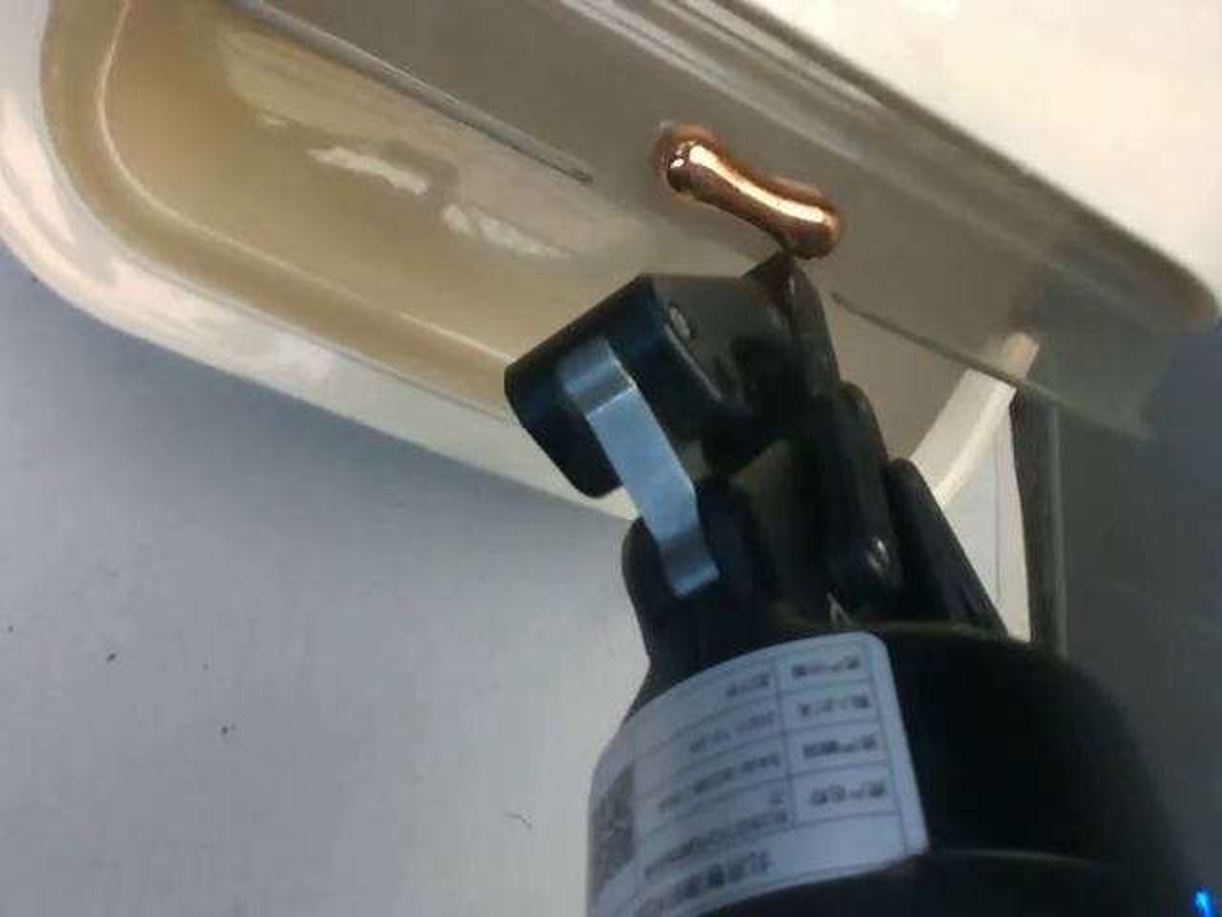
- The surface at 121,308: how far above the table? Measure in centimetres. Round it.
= 15
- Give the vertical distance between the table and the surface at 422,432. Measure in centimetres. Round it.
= 14
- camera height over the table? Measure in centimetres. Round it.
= 49
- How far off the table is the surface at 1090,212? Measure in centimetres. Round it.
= 27
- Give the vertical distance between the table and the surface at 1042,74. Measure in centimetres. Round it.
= 27
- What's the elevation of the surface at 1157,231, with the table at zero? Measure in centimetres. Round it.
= 27
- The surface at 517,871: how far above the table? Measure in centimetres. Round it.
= 0
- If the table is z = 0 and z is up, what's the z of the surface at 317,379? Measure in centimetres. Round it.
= 14
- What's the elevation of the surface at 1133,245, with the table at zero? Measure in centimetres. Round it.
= 26
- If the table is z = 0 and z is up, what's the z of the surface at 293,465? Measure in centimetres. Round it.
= 0
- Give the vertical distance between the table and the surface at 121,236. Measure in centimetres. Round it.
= 14
